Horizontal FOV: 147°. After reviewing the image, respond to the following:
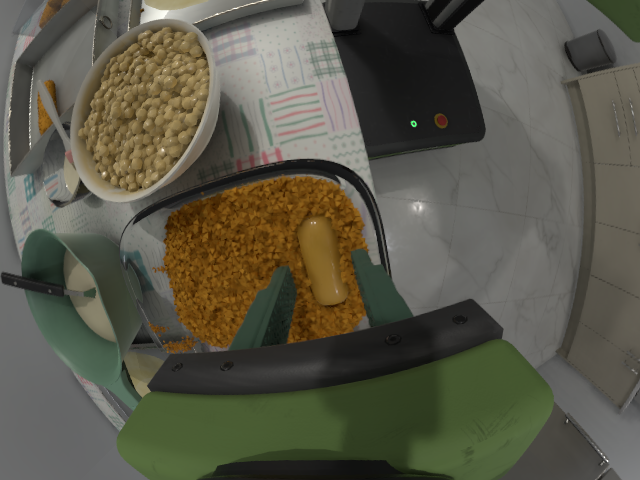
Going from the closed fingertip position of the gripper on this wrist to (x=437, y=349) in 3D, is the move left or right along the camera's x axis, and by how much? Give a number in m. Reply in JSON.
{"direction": "right", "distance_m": 0.027}

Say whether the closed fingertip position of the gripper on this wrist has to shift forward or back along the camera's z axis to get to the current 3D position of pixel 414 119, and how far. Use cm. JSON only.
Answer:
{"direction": "forward", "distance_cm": 45.6}

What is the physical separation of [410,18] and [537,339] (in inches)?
81.40

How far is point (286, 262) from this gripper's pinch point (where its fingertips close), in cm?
3.5

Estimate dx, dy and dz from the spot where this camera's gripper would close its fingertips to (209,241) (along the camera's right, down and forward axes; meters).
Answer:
(-0.092, -0.023, 0.006)

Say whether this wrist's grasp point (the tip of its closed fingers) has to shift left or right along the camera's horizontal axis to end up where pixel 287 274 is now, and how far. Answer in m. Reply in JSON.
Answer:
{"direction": "left", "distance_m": 0.025}

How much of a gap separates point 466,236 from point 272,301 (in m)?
1.131

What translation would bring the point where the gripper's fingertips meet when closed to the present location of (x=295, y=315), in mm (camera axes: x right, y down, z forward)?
(-23, 39, 19)

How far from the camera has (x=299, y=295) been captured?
20.2cm

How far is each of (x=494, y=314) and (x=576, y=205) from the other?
3.173 feet

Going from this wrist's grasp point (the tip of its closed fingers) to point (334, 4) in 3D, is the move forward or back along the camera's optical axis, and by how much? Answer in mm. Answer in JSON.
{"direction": "forward", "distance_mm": 254}

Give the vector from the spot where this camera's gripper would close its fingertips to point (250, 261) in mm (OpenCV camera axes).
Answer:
(-57, -8, 5)

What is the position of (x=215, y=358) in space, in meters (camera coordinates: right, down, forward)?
(-0.035, 0.039, 0.071)

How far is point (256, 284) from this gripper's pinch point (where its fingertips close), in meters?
0.056

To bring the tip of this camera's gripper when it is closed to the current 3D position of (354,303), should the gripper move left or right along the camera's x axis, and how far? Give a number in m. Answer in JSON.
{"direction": "right", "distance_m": 0.027}

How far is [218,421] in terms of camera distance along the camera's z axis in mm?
45

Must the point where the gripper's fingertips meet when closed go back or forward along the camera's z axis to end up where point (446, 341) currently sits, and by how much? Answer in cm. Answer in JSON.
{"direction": "back", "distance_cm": 12.9}

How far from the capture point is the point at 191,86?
124mm

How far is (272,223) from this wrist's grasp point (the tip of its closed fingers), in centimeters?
5.6

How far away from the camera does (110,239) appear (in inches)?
8.20
